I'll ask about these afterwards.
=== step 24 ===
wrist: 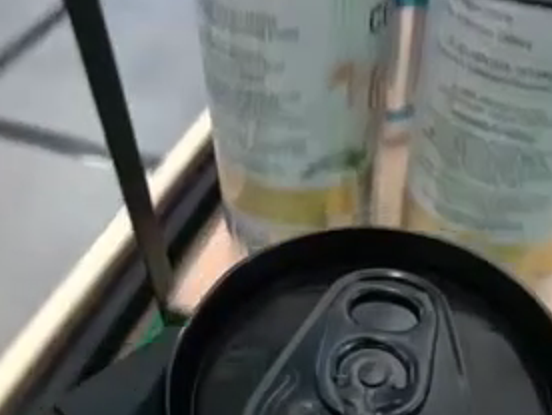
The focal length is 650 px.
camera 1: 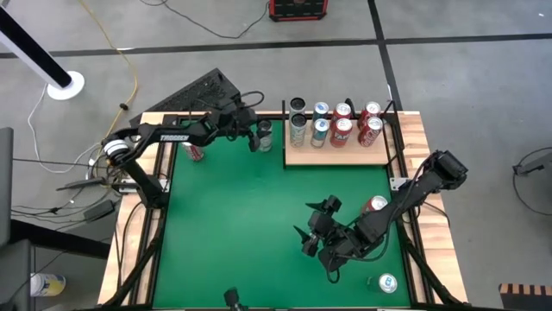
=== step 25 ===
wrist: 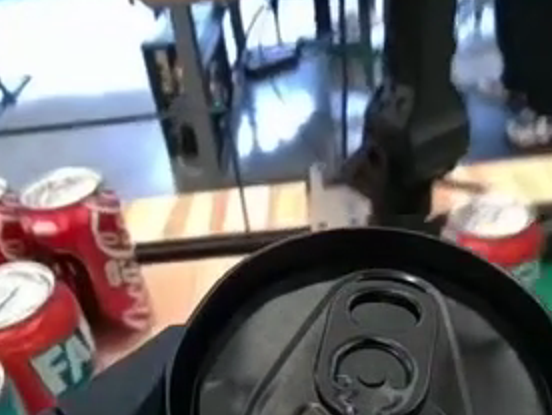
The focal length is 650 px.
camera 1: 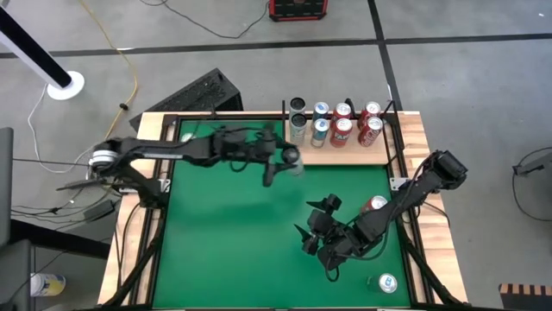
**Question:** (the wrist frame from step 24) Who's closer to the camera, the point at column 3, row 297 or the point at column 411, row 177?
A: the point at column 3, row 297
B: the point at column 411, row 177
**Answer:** B: the point at column 411, row 177

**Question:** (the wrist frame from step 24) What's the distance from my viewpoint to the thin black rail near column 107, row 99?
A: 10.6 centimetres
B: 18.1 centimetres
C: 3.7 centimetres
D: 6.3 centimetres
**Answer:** B: 18.1 centimetres

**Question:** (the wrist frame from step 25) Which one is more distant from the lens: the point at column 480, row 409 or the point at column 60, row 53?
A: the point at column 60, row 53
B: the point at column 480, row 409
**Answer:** A: the point at column 60, row 53

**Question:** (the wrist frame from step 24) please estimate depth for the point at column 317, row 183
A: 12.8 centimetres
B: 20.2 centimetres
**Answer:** B: 20.2 centimetres

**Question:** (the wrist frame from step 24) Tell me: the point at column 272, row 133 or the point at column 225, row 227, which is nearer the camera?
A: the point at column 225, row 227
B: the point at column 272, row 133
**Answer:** B: the point at column 272, row 133

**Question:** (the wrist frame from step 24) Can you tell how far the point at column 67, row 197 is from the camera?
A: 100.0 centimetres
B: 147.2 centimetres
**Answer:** B: 147.2 centimetres

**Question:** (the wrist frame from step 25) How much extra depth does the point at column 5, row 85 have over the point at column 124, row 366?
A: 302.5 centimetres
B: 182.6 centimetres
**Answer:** A: 302.5 centimetres

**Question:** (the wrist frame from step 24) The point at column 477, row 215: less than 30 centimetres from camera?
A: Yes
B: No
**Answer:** A: Yes

